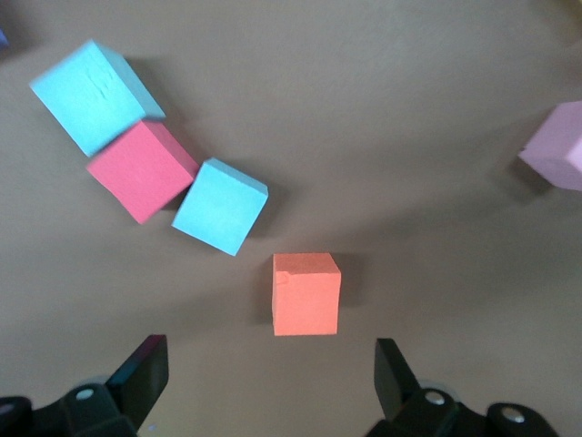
Q: From the camera's viewpoint, should the orange block at 306,278 be moved left or right to close the sideways gap to the light blue block at 92,91?
A: Left
Q: To slide the orange block at 306,278 until it touches the light blue block at 92,91, which way, left or right, must the orange block at 306,278 be pushed as seen in the image?
A: Left
Q: If you rotated this photo by 180 degrees, would the orange block at 306,278 be the lower of the two, compared with the light blue block at 92,91?
A: No
